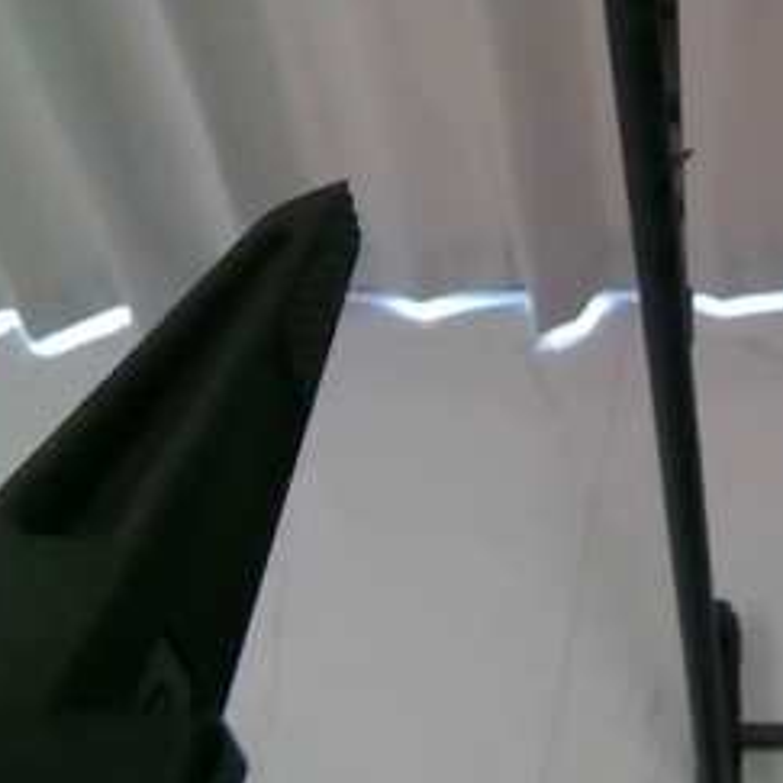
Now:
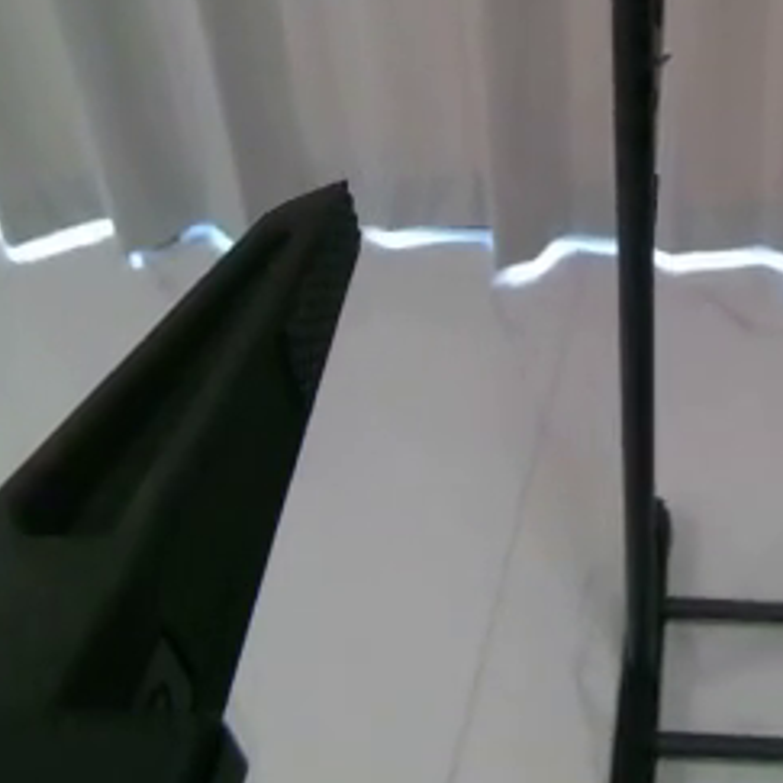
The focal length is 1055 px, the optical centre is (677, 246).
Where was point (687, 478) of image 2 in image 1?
[753, 577]
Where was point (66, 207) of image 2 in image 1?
[85, 296]
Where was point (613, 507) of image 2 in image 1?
[665, 603]
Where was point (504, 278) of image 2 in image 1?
[545, 343]
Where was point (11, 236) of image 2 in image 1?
[33, 330]
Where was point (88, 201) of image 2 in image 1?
[106, 288]
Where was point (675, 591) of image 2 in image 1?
[750, 715]
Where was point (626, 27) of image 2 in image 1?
[631, 132]
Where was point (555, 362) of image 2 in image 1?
[602, 435]
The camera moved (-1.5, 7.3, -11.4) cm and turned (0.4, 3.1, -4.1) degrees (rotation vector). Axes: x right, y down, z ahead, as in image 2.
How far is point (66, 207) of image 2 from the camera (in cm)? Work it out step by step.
In image 1: (85, 296)
Lens distortion: too large to triangulate
Depth ~ 150.8 cm
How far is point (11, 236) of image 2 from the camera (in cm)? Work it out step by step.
In image 1: (33, 330)
Lens distortion: too large to triangulate
Depth ~ 149.3 cm
